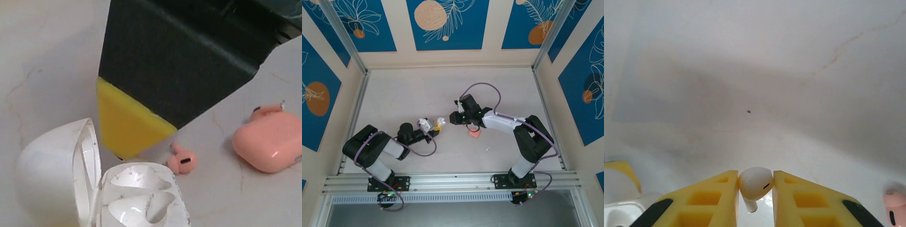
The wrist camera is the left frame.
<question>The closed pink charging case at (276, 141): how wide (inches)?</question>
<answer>about 2 inches</answer>
